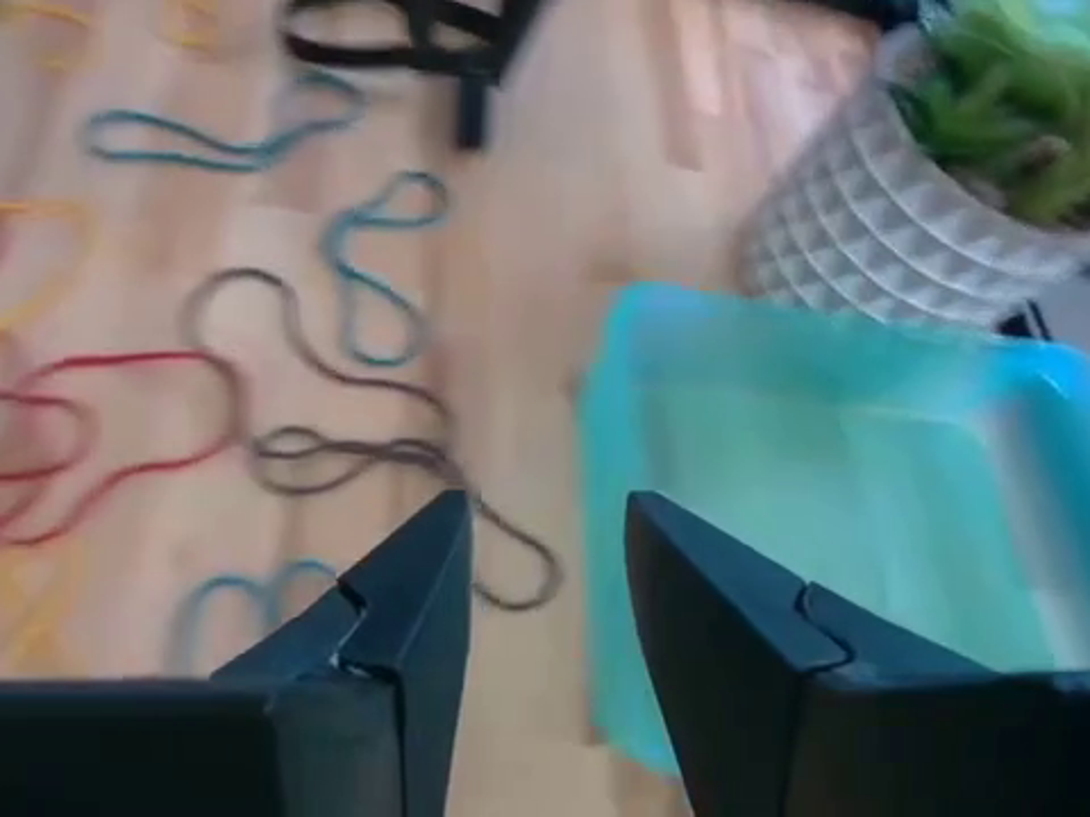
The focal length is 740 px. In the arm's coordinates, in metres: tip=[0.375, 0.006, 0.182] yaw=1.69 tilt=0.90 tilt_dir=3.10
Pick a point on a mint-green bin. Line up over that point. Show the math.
Mint-green bin: pixel (911, 457)
Spot straight below the gripper: (426, 710)
Offset right in the picture ≈ 0.250 m
Offset up in the picture ≈ 0.130 m
Picture right, in the arm's axes = (cos(yaw), sin(yaw)) = (cos(1.69), sin(1.69)) = (-0.119, 0.993)
Picture up, in the arm's axes = (-sin(yaw), cos(yaw)) = (-0.993, -0.119)
Move = offset right × picture right + offset up × picture up = 0.250 × (-0.119, 0.993) + 0.130 × (-0.993, -0.119) = (-0.159, 0.233) m
Goal = tip + move = (0.375, 0.006) + (-0.159, 0.233) = (0.216, 0.239) m
Distance to move = √((-0.159)² + 0.233²) = 0.282 m
Lined up already (within 0.02 m)? 0.282 ≥ 0.02, so no
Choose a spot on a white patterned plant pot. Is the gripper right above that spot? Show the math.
White patterned plant pot: pixel (875, 241)
Spot straight below the gripper: (426, 710)
Offset right in the picture ≈ 0.180 m
Offset up in the picture ≈ 0.186 m
Picture right, in the arm's axes = (cos(yaw), sin(yaw)) = (cos(1.69), sin(1.69)) = (-0.119, 0.993)
Picture up, in the arm's axes = (-sin(yaw), cos(yaw)) = (-0.993, -0.119)
Move = offset right × picture right + offset up × picture up = 0.180 × (-0.119, 0.993) + 0.186 × (-0.993, -0.119) = (-0.206, 0.157) m
Goal = tip + move = (0.375, 0.006) + (-0.206, 0.157) = (0.169, 0.163) m
Distance to move = √((-0.206)² + 0.157²) = 0.259 m
Lined up (within 0.02 m)? 0.259 ≥ 0.02, so no
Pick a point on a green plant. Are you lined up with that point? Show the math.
Green plant: pixel (1047, 123)
Spot straight below the gripper: (426, 710)
Offset right in the picture ≈ 0.219 m
Offset up in the picture ≈ 0.200 m
Picture right, in the arm's axes = (cos(yaw), sin(yaw)) = (cos(1.69), sin(1.69)) = (-0.119, 0.993)
Picture up, in the arm's axes = (-sin(yaw), cos(yaw)) = (-0.993, -0.119)
Move = offset right × picture right + offset up × picture up = 0.219 × (-0.119, 0.993) + 0.200 × (-0.993, -0.119) = (-0.225, 0.194) m
Goal = tip + move = (0.375, 0.006) + (-0.225, 0.194) = (0.150, 0.200) m
Distance to move = √((-0.225)² + 0.194²) = 0.297 m
Lined up (within 0.02 m)? 0.297 ≥ 0.02, so no
